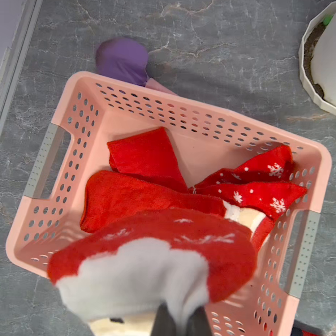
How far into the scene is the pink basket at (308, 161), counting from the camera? 0.266 m
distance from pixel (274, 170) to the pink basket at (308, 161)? 0.036 m
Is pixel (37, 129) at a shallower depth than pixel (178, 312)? nope
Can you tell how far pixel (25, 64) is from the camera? 0.396 m
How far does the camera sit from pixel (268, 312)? 0.254 m
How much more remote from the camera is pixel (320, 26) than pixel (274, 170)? 0.079 m
